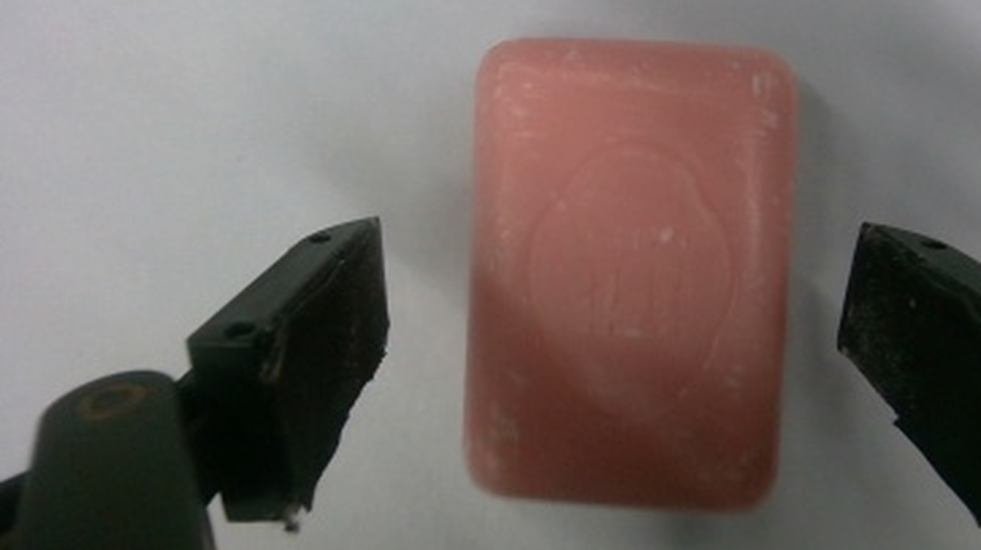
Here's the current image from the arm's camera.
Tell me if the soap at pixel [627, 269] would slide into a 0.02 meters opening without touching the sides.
nope
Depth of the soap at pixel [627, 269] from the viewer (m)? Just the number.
0.091
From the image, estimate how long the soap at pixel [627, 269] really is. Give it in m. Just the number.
0.074
